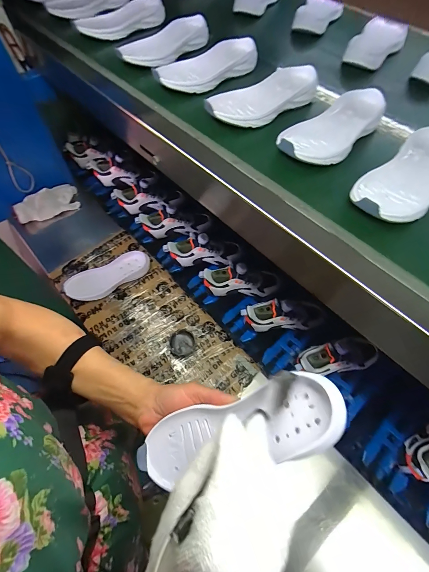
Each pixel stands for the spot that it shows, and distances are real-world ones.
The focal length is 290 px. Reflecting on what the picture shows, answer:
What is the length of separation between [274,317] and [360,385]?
26.5 cm

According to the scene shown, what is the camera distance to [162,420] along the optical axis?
32.5 centimetres

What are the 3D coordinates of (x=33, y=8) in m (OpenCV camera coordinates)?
(-0.444, -0.680, 0.701)

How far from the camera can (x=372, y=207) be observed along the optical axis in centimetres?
34.2

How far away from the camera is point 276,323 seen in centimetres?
67.1

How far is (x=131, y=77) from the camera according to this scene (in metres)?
0.55

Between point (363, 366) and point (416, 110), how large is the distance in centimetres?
52.2

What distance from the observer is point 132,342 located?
0.67 metres

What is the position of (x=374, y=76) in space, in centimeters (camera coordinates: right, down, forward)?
(31.6, -41.2, 56.3)

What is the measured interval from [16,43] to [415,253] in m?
0.94

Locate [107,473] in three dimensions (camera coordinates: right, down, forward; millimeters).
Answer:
(-130, 229, 348)

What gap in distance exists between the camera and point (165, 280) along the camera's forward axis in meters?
0.76

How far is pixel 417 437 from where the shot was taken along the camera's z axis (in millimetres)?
578

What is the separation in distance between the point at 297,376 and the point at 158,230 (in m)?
0.64

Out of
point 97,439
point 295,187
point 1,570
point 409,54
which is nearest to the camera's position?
point 1,570

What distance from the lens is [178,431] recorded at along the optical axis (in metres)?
0.32

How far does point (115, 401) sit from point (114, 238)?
57.1cm

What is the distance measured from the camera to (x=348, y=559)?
1.04 metres

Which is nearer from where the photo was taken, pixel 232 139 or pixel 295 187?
pixel 295 187

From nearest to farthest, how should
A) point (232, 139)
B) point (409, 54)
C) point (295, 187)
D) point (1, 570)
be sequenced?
point (1, 570) < point (295, 187) < point (232, 139) < point (409, 54)

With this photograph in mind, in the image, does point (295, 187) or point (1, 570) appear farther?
point (295, 187)

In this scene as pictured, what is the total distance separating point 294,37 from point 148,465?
0.87 meters
